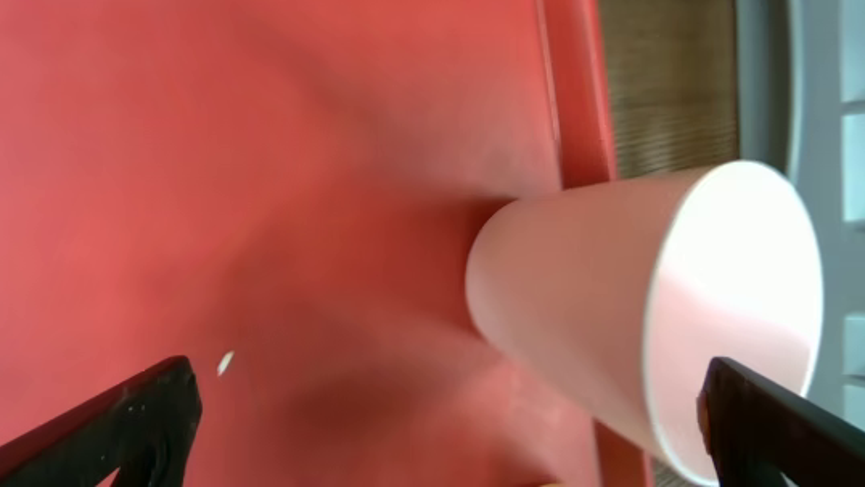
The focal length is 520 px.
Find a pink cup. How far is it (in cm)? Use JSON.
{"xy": [643, 275], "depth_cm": 10.8}
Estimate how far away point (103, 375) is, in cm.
13.0
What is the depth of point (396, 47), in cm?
16.8
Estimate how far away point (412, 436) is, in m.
0.17
